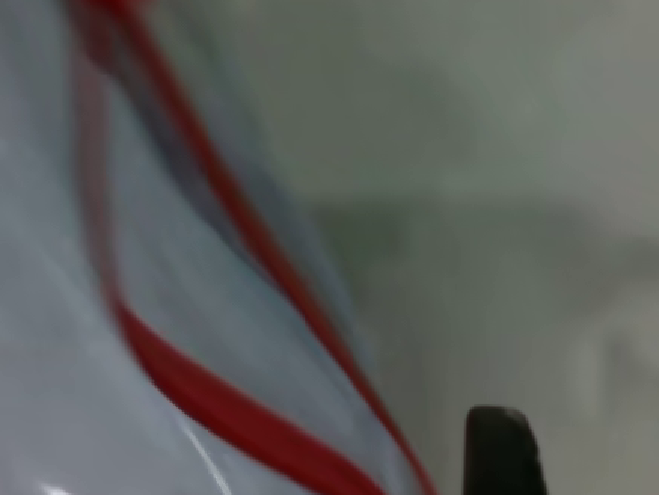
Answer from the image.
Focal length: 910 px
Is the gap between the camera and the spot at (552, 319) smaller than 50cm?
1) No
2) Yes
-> 2
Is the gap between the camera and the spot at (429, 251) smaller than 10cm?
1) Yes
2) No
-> 2
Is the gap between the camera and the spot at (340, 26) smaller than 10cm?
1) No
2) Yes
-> 1
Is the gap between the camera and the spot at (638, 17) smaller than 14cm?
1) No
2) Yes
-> 1
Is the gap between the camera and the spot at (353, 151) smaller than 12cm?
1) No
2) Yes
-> 1
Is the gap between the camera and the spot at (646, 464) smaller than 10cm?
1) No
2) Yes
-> 1
